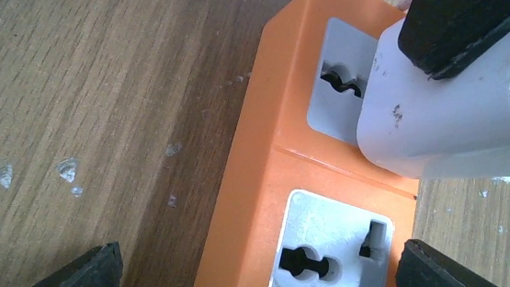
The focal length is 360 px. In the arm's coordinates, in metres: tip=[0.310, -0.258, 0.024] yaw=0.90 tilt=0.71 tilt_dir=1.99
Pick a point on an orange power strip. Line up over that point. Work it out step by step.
Orange power strip: pixel (277, 89)
Where the gripper would land: (256, 267)
Gap right in the image ~ 0.002 m
Gap up in the image ~ 0.046 m
Image right, in the arm's axes = (cos(yaw), sin(yaw)) = (cos(0.90), sin(0.90)) = (0.622, 0.783)
Image up, in the arm's axes = (-sin(yaw), cos(yaw)) = (-0.783, 0.622)
Move = gap right * image right + gap up * image up = 0.002 * (0.622, 0.783) + 0.046 * (-0.783, 0.622) = (-0.035, 0.030) m
New position = tip + move = (0.310, -0.258) + (-0.035, 0.030) = (0.275, -0.228) m
Distance to move = sqrt((-0.035)**2 + 0.030**2) = 0.046 m
Already lined up (within 0.02 m)? 0.046 >= 0.02, so no
